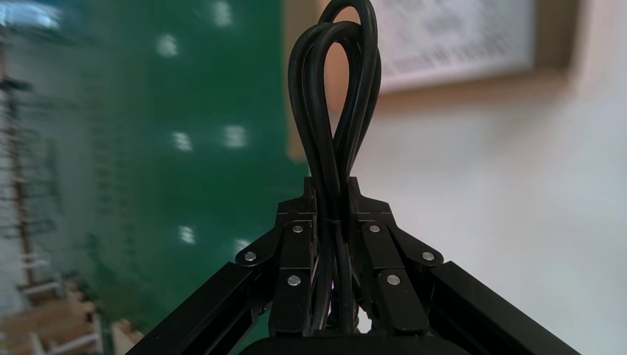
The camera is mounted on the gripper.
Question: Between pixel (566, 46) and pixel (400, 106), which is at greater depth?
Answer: Farther: pixel (400, 106)

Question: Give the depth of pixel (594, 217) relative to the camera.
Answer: It's roughly 22.1 cm from the lens.

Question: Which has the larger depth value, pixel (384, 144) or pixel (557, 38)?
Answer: Pixel (384, 144), by depth.

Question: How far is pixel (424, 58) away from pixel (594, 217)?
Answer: Around 17.6 cm.

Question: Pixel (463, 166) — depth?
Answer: I'd say 27.5 cm.

